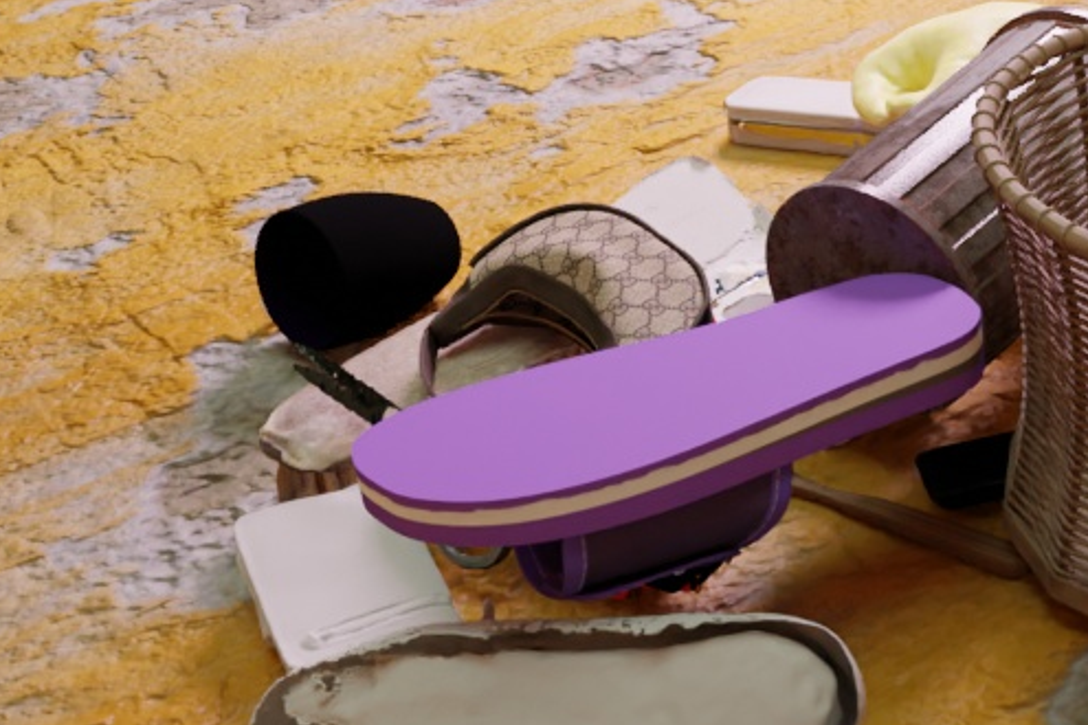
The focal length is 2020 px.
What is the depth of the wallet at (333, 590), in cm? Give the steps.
Edges: (254, 600), (429, 549)
Physical size across the view ≈ 8.3 cm
Size in the image = √((429 - 254)² + (600 - 549)²) = 182 px
Depth = focal length × physical size / size in the image = 2020 × 8.3 / 182 = 92.1 cm
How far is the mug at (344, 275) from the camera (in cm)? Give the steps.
Edges: (253, 264), (460, 264)
Physical size across the view ≈ 12.0 cm
Size in the image = 460 - 253 = 207 px
Depth = focal length × physical size / size in the image = 2020 × 12.0 / 207 = 117.1 cm
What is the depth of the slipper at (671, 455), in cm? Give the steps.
Edges: (368, 511), (981, 344)
Physical size across the view ≈ 26.4 cm
Size in the image = √((981 - 368)² + (511 - 344)²) = 635 px
Depth = focal length × physical size / size in the image = 2020 × 26.4 / 635 = 84.0 cm
